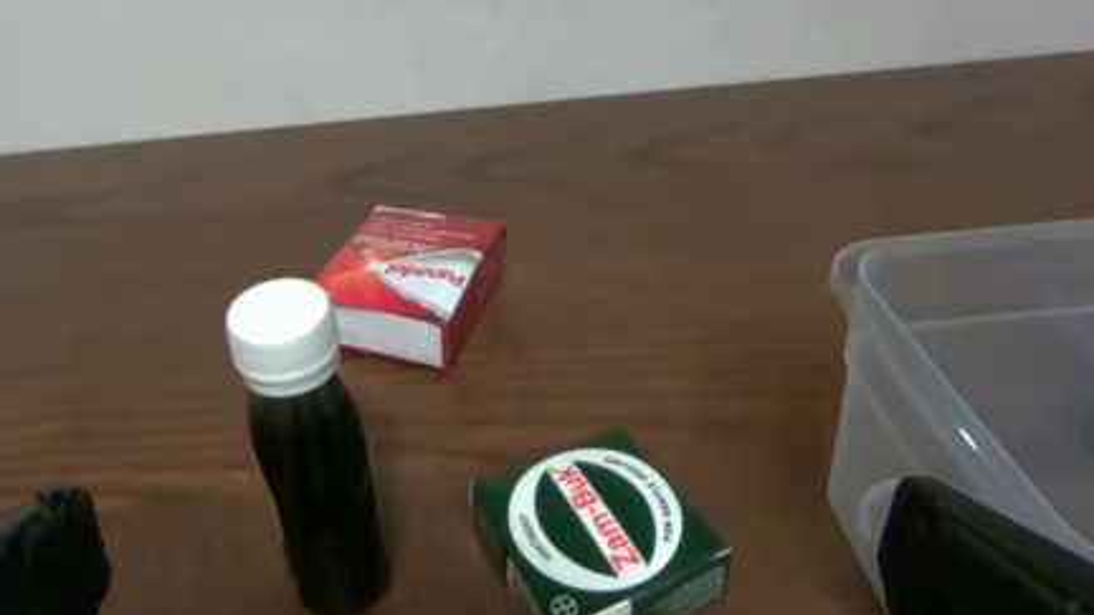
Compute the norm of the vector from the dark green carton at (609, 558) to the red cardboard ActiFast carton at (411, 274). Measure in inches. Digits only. 6.5
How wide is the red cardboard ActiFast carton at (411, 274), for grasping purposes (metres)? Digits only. 0.078
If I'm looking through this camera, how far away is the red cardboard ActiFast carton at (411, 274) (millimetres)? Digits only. 375
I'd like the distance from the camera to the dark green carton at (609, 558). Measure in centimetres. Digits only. 25.0
